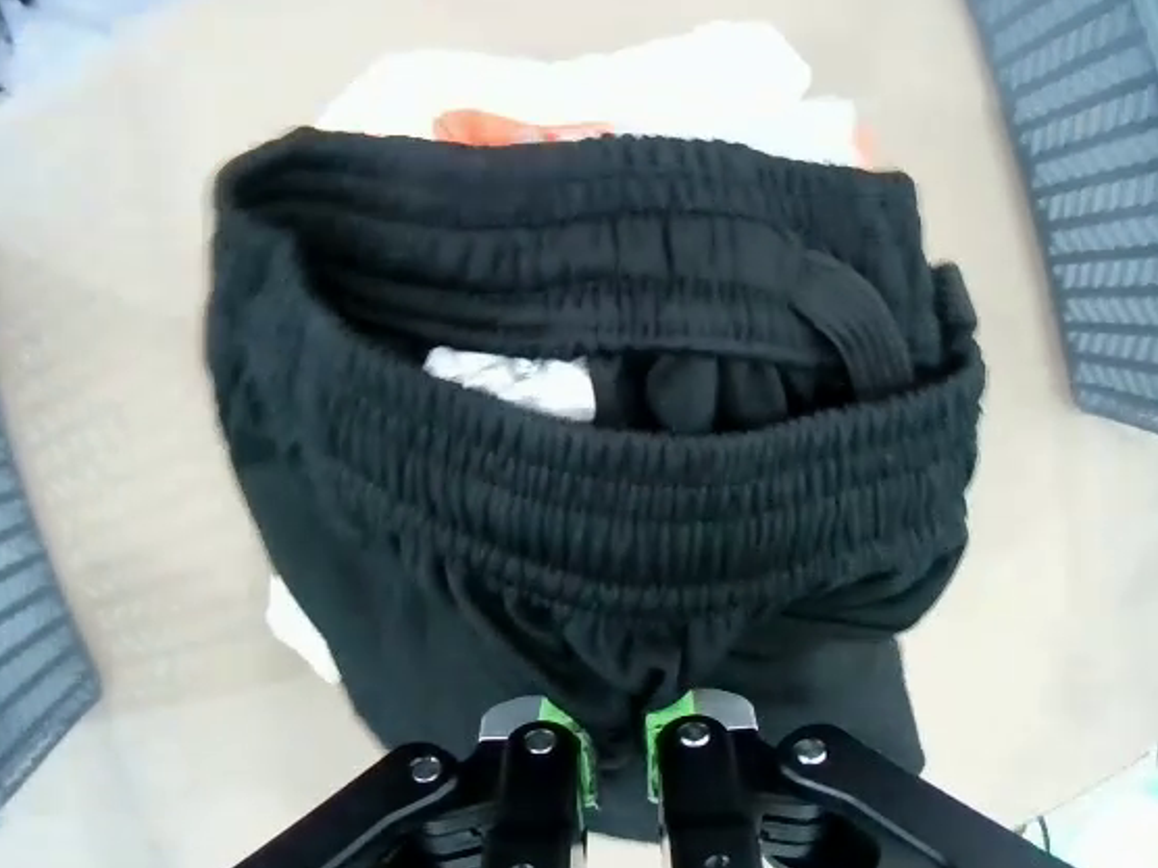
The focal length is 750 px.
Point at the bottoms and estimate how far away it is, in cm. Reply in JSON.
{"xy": [615, 481], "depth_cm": 10.5}
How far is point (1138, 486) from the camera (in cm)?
36.6
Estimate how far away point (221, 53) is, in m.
0.291
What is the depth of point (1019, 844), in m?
0.078
